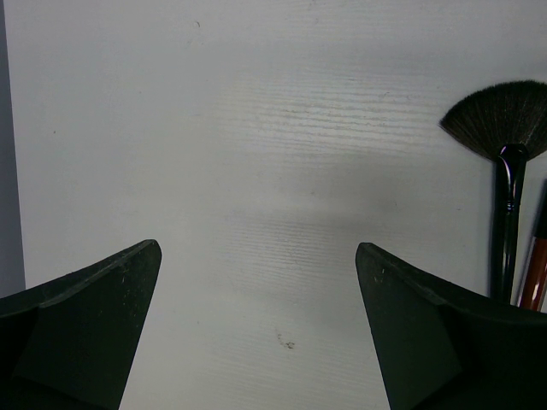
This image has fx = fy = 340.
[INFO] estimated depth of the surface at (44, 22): 11.4 inches
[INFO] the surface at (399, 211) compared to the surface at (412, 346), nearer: the surface at (412, 346)
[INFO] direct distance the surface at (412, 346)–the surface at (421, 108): 7.2 inches
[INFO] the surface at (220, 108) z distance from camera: 10.3 inches
